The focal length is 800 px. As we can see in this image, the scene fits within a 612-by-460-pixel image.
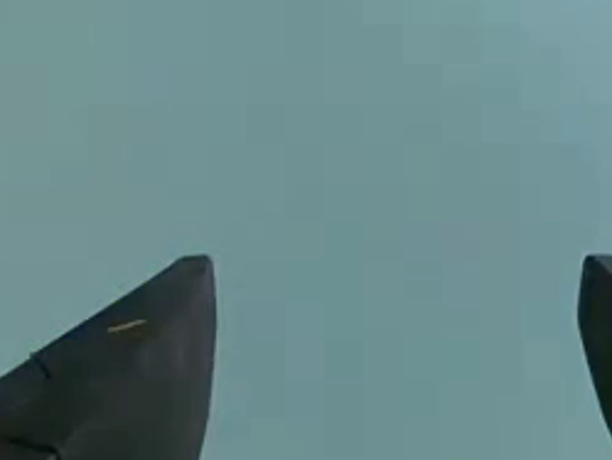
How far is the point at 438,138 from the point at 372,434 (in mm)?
75

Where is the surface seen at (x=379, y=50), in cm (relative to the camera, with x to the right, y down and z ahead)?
(1.8, -4.4, 19.3)

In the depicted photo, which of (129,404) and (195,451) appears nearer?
(129,404)

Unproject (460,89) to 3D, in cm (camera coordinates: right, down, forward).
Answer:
(3.9, -3.5, 19.7)

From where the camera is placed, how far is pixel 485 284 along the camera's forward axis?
20.2 centimetres

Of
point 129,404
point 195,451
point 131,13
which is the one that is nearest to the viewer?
point 129,404

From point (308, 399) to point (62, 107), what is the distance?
9.2 centimetres

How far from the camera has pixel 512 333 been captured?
203mm

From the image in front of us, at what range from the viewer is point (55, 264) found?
19.4 centimetres

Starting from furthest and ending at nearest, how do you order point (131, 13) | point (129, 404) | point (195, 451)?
point (131, 13)
point (195, 451)
point (129, 404)

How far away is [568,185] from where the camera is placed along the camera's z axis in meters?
0.20

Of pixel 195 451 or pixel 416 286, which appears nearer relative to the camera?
pixel 195 451

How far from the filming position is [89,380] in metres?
0.07

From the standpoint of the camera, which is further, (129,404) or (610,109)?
(610,109)

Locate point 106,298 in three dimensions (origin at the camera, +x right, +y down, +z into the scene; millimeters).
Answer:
(-47, 16, 196)

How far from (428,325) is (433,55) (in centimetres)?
6.7

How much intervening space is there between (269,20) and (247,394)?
0.297 feet

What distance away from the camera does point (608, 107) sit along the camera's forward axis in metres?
0.20

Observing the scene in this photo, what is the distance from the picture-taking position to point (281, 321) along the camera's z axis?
19.9 cm

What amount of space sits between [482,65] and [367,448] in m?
0.10

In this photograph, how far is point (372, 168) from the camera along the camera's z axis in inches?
7.81

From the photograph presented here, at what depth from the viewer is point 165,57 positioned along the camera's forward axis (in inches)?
7.45

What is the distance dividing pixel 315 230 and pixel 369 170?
2.0cm
